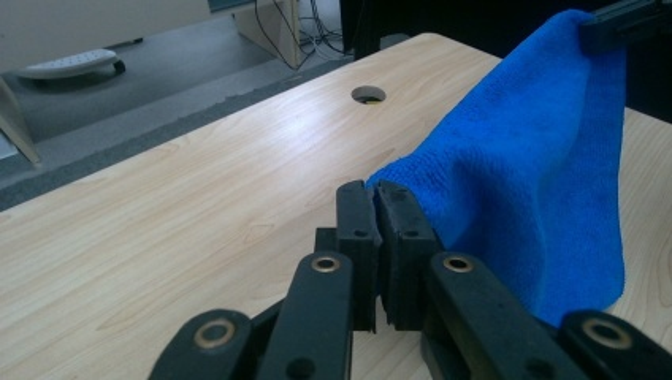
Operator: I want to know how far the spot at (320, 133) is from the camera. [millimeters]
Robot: About 425 mm
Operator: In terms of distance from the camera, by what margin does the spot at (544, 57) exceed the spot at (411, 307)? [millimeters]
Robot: About 147 mm
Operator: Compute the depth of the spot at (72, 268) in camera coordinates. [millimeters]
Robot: About 293 mm
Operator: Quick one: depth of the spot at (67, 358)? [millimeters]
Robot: About 244 mm
